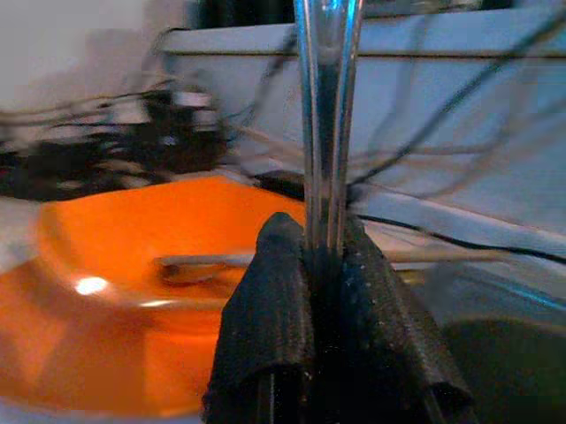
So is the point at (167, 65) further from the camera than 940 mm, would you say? no
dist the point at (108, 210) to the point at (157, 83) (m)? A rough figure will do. Measured point to point, the point at (108, 210) and the point at (157, 83) are 0.49 m apart.
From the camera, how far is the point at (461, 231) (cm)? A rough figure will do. The point at (461, 231) lies at roughly 39 cm from the camera.
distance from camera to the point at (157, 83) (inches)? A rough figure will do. Relative to the camera, the point at (157, 83) sits at a depth of 27 in.
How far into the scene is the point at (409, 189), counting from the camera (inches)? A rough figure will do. In camera coordinates, the point at (409, 189) has a depth of 17 in.
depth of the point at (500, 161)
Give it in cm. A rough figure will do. Looking through the camera, the point at (500, 161) is about 35 cm away.
